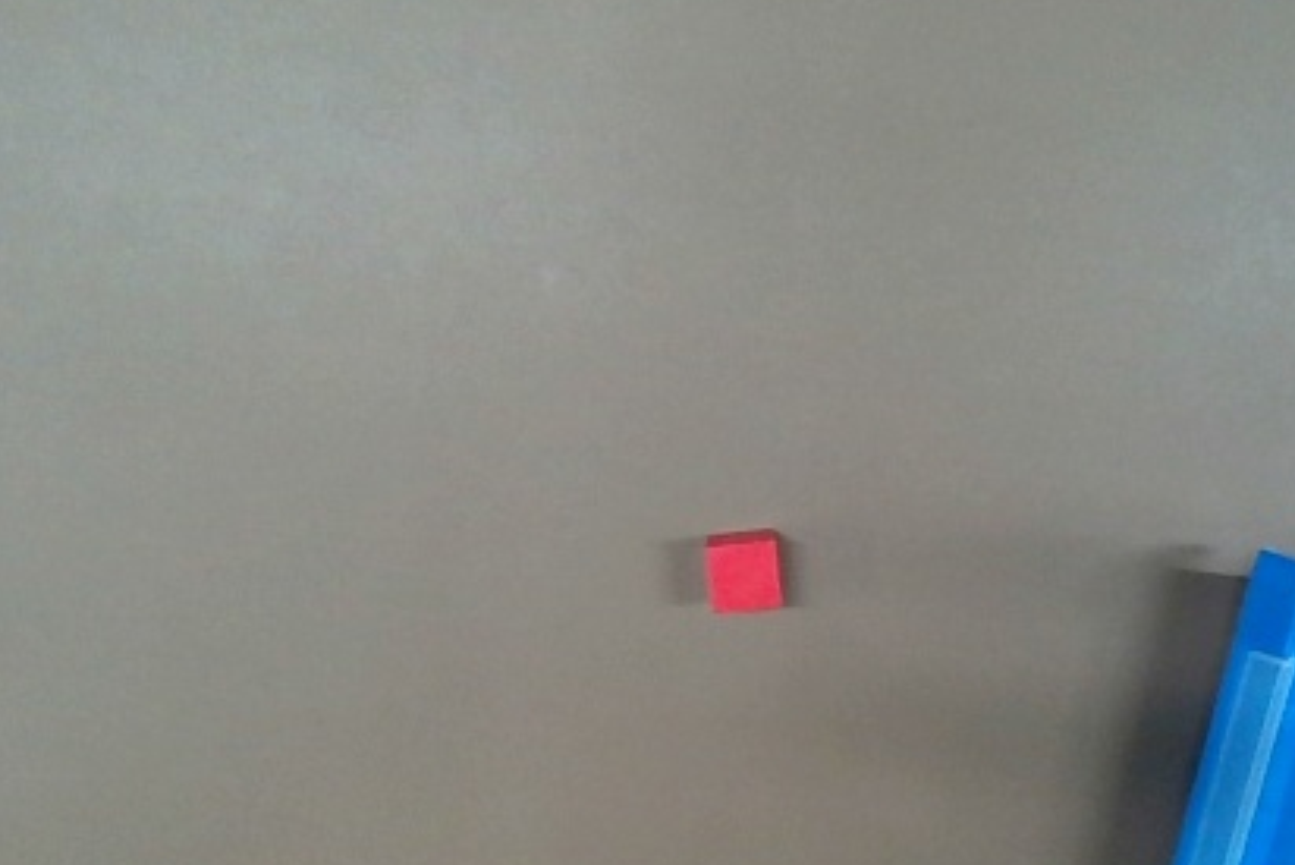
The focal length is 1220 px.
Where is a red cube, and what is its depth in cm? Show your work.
Pixel: (746, 558)
Edges: (742, 534), (747, 612)
Apparent size = √((747 − 742)² + (612 − 534)²) = 78 px
True size ≈ 4.0 cm
Distance = focal length × true size ÷ apparent size = 1220 × 4.0 ÷ 78 = 62.6 cm
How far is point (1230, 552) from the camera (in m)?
0.634
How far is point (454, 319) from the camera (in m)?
0.627
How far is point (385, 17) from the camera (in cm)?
59.8
